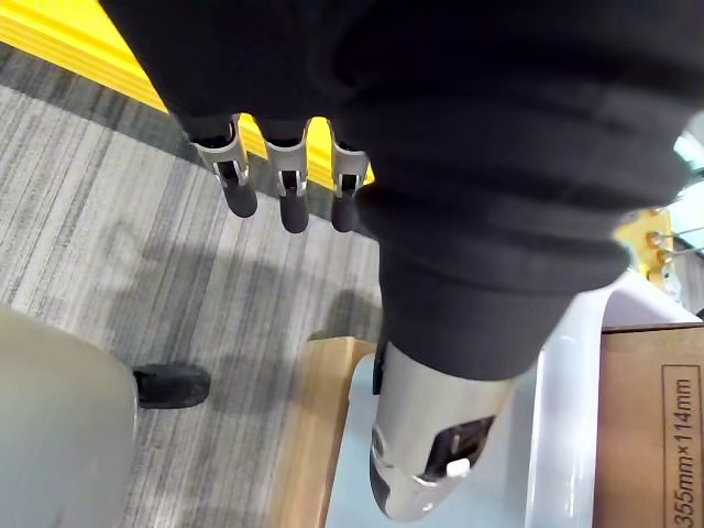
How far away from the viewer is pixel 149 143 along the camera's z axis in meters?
0.543

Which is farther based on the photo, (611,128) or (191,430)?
(191,430)

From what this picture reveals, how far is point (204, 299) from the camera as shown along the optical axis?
0.536 metres

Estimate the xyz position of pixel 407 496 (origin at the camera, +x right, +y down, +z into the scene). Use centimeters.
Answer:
(1.4, 6.7, 10.0)

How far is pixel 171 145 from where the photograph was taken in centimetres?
55.8

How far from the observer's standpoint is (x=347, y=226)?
0.178 meters

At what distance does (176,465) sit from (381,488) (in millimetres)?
507

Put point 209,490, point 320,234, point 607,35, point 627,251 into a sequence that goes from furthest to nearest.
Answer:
point 320,234 > point 209,490 > point 627,251 > point 607,35

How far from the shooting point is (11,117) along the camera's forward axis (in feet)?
1.539

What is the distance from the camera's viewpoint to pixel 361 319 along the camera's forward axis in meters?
0.647

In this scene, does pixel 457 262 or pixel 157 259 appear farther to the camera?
pixel 157 259

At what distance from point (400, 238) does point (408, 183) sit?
0.011 metres

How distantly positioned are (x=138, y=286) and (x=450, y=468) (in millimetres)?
544

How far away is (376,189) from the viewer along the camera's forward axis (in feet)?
0.227

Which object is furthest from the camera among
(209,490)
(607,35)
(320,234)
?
(320,234)

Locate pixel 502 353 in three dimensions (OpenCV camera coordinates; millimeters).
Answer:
(29, 16, 68)

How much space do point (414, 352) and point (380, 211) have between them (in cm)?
3.2

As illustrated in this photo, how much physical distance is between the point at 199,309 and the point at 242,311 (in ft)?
0.212

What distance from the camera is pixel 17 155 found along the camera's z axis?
0.464m

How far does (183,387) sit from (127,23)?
20.29 inches

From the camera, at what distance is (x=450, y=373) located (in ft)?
0.233

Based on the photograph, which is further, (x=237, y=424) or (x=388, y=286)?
(x=237, y=424)

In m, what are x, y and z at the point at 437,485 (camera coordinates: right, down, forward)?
(0.022, 0.061, 0.096)
